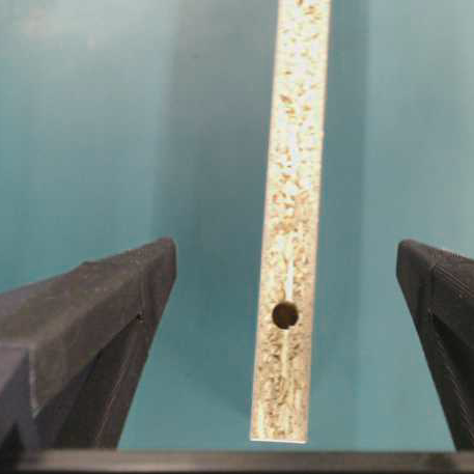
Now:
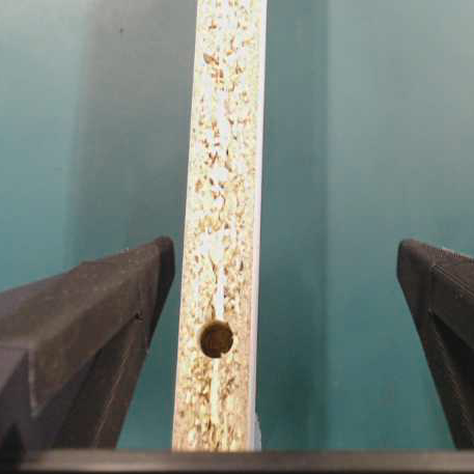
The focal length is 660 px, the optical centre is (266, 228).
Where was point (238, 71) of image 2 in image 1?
[306, 109]
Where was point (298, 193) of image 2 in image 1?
[338, 197]
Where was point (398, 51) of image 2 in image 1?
[425, 82]
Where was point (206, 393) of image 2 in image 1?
[278, 355]
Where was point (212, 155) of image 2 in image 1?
[285, 174]
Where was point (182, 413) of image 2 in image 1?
[260, 368]
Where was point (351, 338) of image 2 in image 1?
[377, 317]
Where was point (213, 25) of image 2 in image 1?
[287, 71]
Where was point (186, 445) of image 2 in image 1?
[261, 392]
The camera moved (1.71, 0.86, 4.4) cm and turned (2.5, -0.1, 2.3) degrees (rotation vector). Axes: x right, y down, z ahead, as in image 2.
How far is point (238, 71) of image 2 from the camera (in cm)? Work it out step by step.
Same point in image 1: (306, 109)
Lens distortion: small
Without the rotation = (306, 109) rotated by (-2.5, 0.1, -2.3) degrees = (303, 137)
Parallax in y = 137 − 71 = 66 px
Pixels from centre = 137 − 228 = -91 px
Depth = (focal length × move down − pixels from centre × move ahead) / parallax = (660 × 0.86 − (-91) × 4.4) / 66 = (567.6 − (-400.4)) / 66 = 968 / 66 = 14.7 cm
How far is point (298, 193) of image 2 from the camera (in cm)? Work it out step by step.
Same point in image 1: (338, 197)
Lens distortion: small
Without the rotation = (338, 197) rotated by (-2.5, 0.1, -2.3) degrees = (338, 223)
Parallax in x = 338 − 298 = 40 px
Pixels from centre = 338 − 266 = 72 px
Depth = (focal length × move right − pixels from centre × move ahead) / parallax = (660 × 1.71 − 72 × 4.4) / 40 = (1128.6 − 316.8) / 40 = 811.8 / 40 = 20.3 cm
